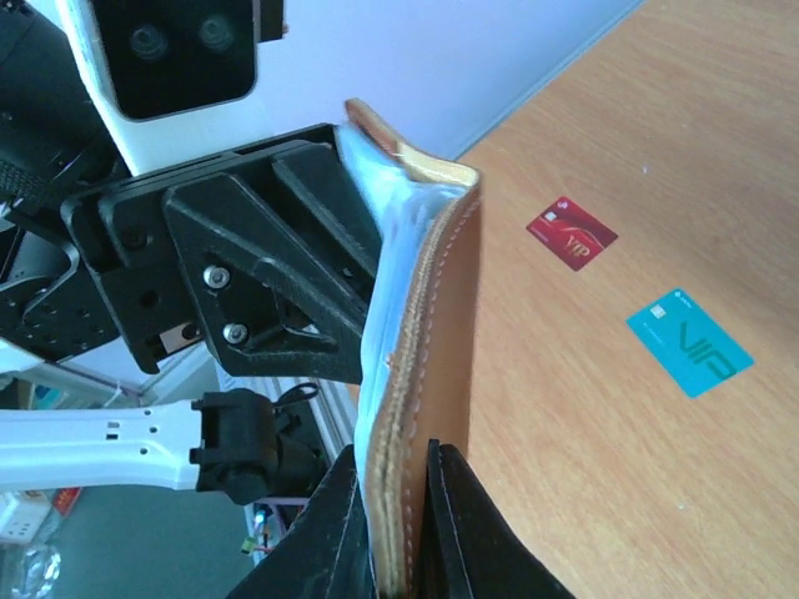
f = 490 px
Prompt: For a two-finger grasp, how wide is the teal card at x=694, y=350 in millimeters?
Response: approximately 54 millimeters

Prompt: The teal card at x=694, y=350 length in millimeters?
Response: approximately 81 millimeters

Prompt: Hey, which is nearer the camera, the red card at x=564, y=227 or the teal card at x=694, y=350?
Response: the teal card

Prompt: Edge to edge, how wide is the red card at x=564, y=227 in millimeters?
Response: approximately 54 millimeters

